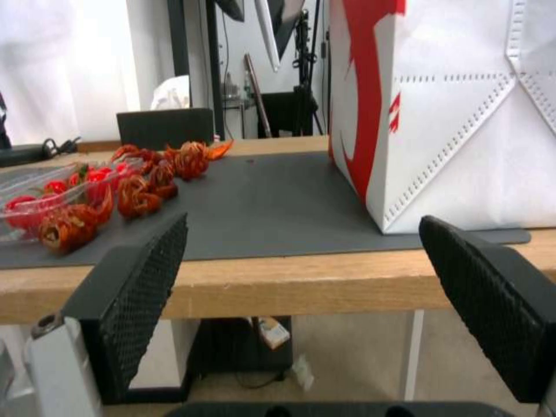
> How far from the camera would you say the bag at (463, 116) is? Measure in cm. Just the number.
22.2
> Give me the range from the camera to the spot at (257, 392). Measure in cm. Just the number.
108.1
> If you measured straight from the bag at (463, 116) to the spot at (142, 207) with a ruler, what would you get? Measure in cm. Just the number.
31.1
